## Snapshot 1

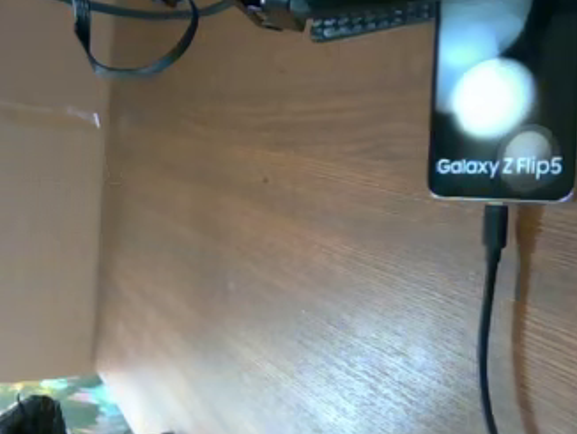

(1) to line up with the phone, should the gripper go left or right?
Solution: right
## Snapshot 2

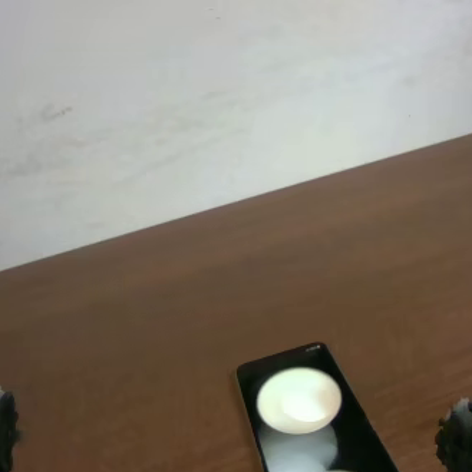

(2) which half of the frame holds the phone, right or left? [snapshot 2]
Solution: right
